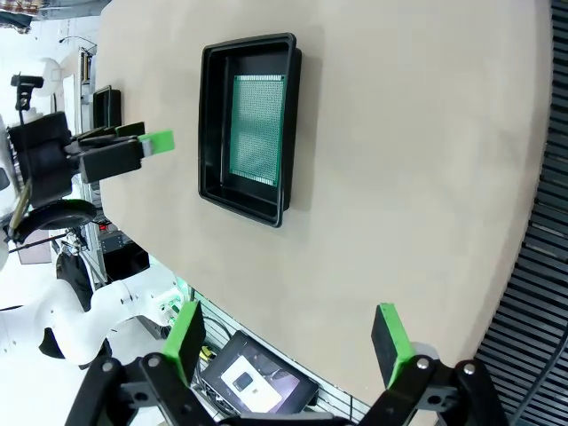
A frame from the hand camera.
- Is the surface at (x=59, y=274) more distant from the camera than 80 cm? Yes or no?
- Yes.
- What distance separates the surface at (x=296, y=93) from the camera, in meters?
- 0.290 m.
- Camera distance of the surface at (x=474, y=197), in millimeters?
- 211 mm.
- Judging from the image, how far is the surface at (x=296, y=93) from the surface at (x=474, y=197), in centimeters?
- 18.7 cm.
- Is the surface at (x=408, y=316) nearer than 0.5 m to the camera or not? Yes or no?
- Yes.
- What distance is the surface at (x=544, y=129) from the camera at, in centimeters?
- 16.0 cm.
